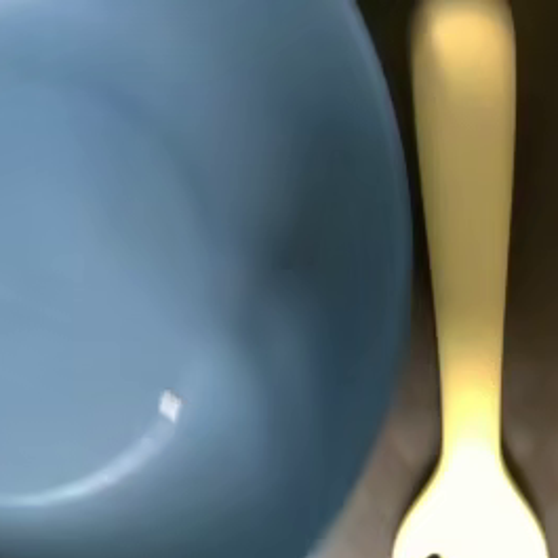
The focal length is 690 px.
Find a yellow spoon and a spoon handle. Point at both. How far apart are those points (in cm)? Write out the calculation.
Yellow spoon: at (472, 525), depth ≈ 15.5 cm
Spoon handle: at (472, 293), depth ≈ 15.3 cm
Gap across the image ≈ 5.2 cm
Depth gap = 15.5 − 15.3 = 0.2 cm
Total distance = √(gap across the image² + depth gap²) = √(5.2² + 0.2²) = 5.2 cm
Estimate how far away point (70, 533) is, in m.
0.18
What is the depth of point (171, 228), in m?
0.17
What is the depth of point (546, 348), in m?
0.16
